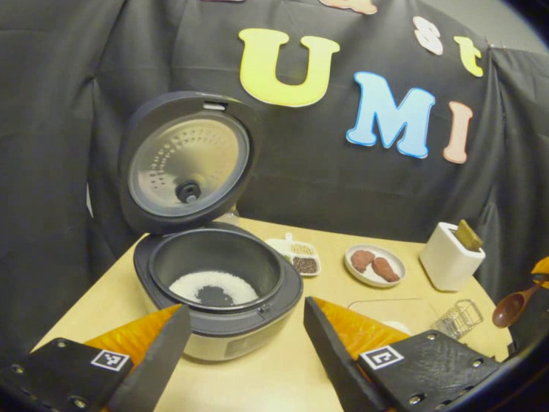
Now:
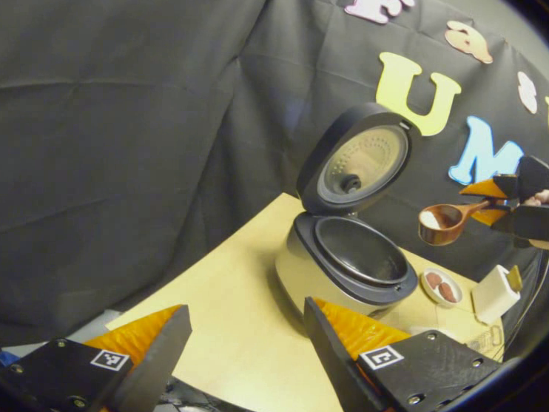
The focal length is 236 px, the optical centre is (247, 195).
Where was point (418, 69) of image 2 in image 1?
[285, 38]
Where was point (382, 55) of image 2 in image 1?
[243, 32]
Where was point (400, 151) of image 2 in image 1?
[237, 137]
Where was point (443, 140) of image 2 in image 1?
[330, 104]
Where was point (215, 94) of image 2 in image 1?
[75, 122]
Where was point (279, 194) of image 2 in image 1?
hidden
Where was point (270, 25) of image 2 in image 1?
[123, 35]
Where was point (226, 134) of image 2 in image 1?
[100, 159]
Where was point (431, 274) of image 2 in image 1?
[358, 252]
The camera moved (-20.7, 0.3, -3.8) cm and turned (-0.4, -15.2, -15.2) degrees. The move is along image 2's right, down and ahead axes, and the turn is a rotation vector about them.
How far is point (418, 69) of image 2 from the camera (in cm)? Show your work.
In image 1: (285, 38)
Lens distortion: too large to triangulate
Depth by eye ~ 61.0 cm
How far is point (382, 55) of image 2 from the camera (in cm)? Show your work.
In image 1: (243, 32)
Lens distortion: too large to triangulate
Depth by eye ~ 64.6 cm
